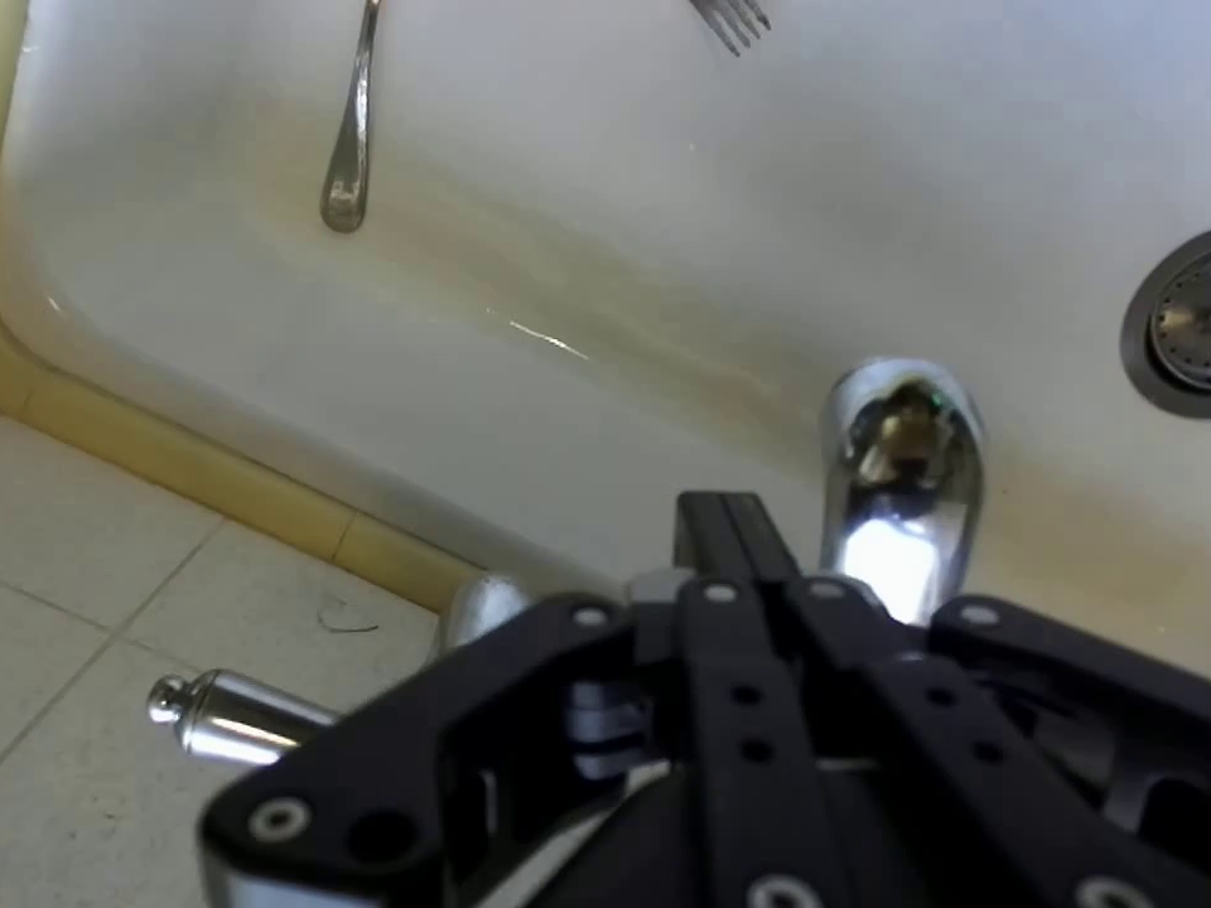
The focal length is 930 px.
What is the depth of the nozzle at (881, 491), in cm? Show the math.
Physical size ≈ 2.8 cm
Opposite edges: (824, 490), (983, 494)
Size in the image = √((983 - 824)² + (494 - 490)²) = 159 px
Depth = focal length · physical size / size in the image = 930 · 2.8 / 159 = 16.4 cm
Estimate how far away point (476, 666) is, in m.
0.109
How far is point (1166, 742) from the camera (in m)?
0.100
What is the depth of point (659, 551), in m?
0.476
